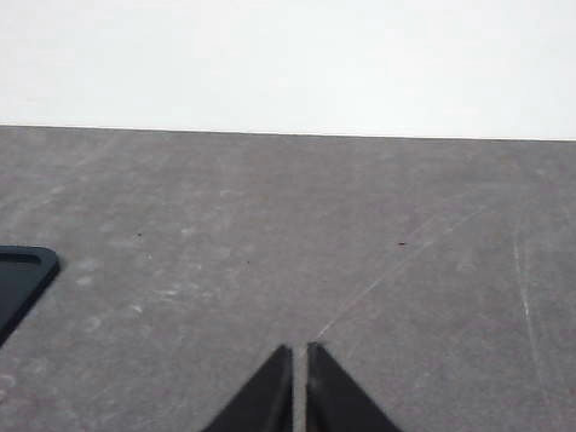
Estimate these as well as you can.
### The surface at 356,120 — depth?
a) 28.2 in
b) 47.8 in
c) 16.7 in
a

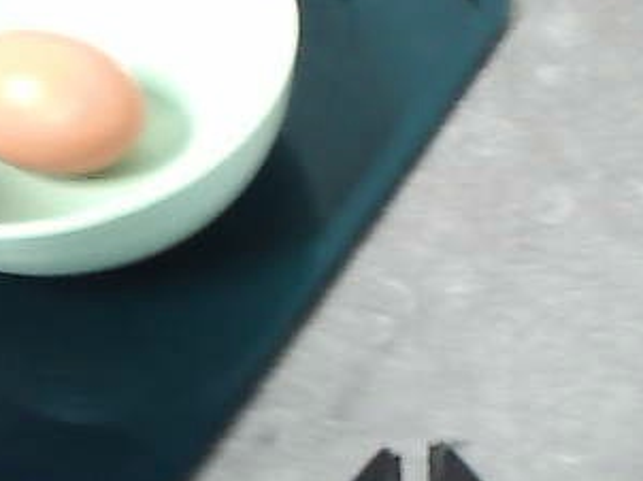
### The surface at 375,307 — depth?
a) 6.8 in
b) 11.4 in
b

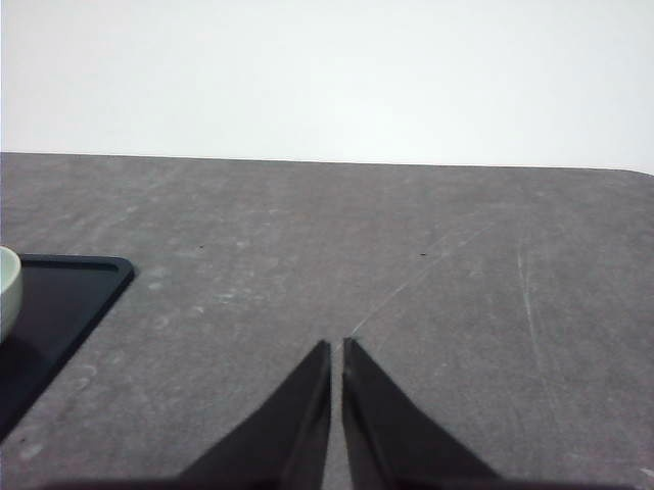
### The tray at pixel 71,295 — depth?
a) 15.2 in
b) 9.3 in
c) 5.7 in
a

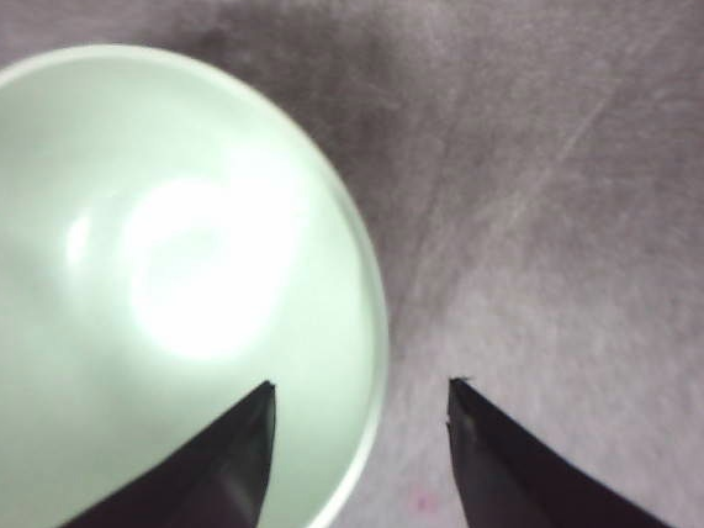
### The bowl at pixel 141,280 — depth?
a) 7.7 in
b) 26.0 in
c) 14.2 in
a

